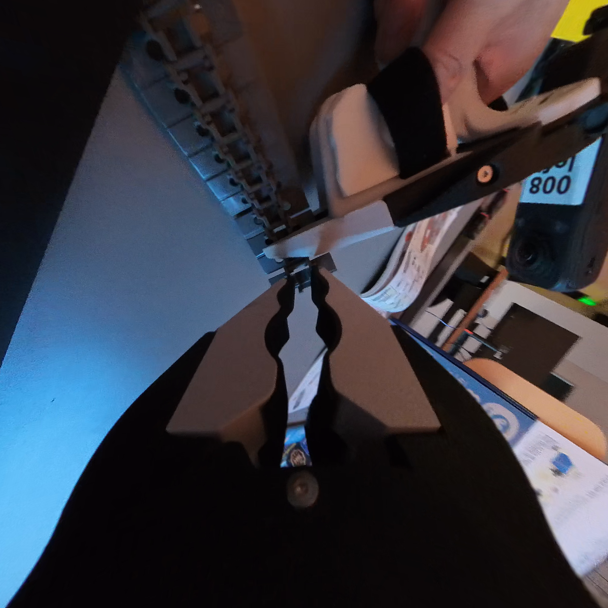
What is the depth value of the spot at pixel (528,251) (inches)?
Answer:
6.5 inches.
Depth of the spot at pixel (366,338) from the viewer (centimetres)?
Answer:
9.0 centimetres.
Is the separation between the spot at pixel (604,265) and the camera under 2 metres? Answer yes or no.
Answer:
No.
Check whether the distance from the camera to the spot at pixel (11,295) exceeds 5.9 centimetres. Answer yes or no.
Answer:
Yes.
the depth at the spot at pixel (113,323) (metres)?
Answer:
0.130 metres.
